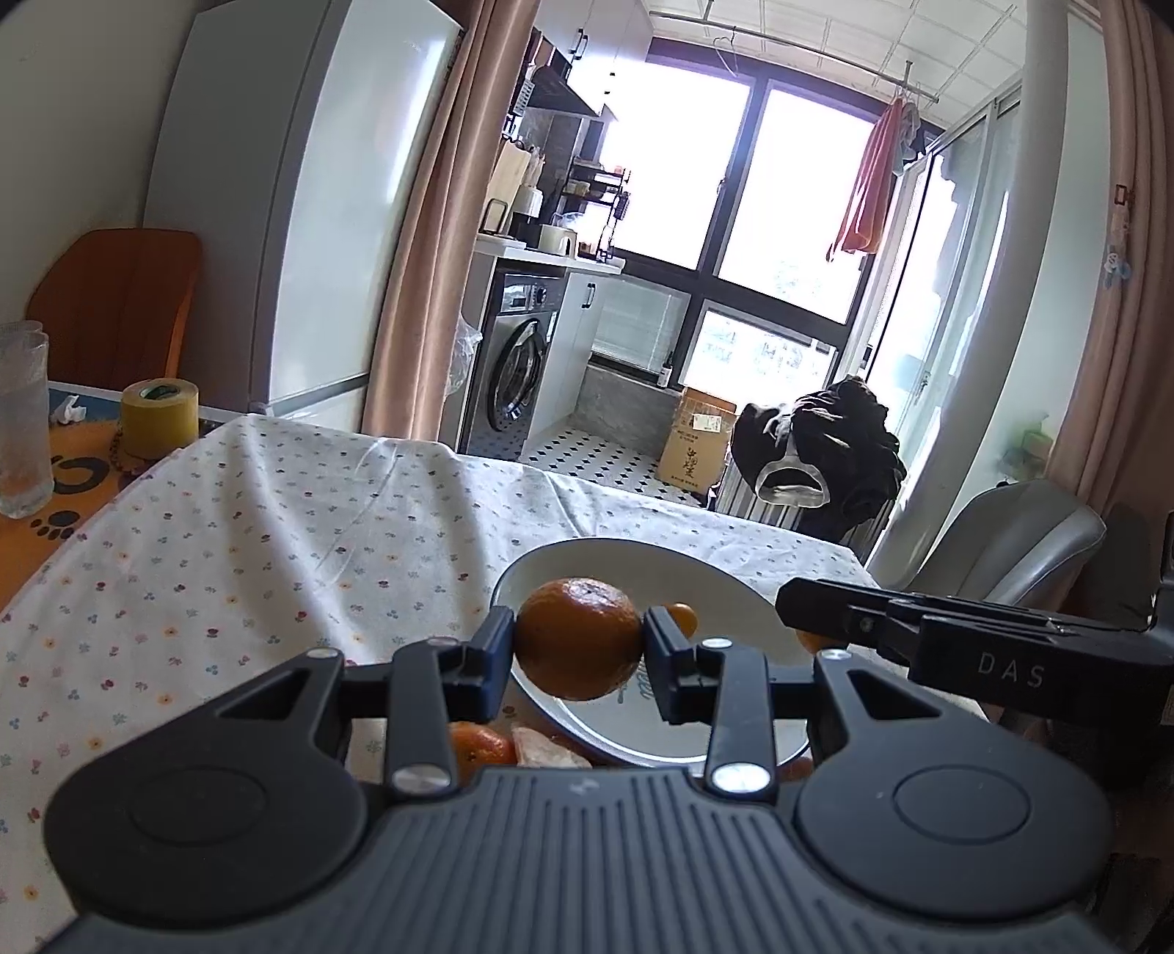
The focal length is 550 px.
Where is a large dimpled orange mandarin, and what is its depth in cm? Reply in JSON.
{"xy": [577, 636], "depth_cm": 13.0}
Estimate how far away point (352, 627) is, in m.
0.291
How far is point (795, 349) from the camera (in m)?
2.667
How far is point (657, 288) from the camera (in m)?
2.771
